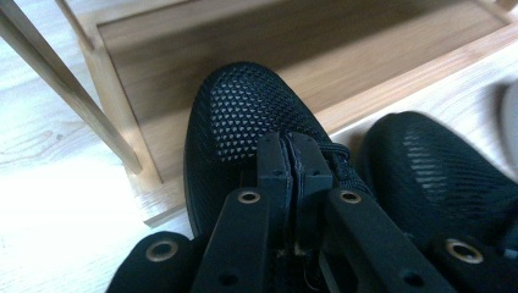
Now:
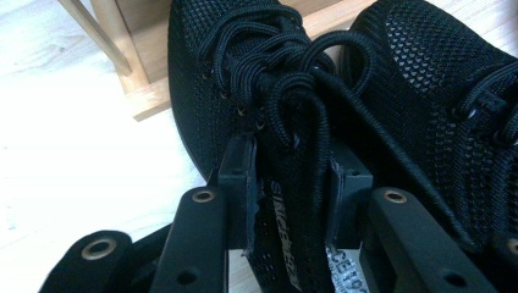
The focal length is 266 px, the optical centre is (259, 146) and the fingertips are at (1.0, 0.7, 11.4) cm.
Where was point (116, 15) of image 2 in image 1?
[124, 103]
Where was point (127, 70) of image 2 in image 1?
[136, 166]
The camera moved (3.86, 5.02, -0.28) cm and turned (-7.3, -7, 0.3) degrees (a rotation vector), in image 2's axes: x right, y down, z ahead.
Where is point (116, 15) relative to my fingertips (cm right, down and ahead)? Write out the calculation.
Same point in image 1: (124, 103)
Lens distortion: small
With the camera's turn undone = (124, 103) rotated by (7.3, 7, -0.3) degrees = (159, 71)
Disparity in y = 71 − 15 = 56 px
Pixels from centre = 71 − 146 = -75 px
Depth = (focal length × move down − pixels from centre × move ahead) / disparity = (266 × 5.02 − (-75) × (-0.28)) / 56 = (1335.32 − 21) / 56 = 1314.32 / 56 = 23.5 cm
Right of the camera ≈ -12.7 cm
Down from the camera ≈ -11.8 cm
Offset = (right, down, depth) − fingertips = (-12.7, -11.8, 23.5) − (1.0, 0.7, 11.4) = (-13.7, -12.5, 12.1) cm
Between the fingers? no
